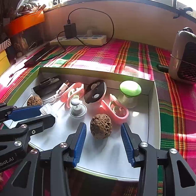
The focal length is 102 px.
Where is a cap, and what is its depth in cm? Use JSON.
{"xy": [46, 109], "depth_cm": 12.9}
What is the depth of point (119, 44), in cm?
35.3
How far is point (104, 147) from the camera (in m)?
0.123
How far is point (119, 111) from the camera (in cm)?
14.1
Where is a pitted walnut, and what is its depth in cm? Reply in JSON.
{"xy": [101, 129], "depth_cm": 11.3}
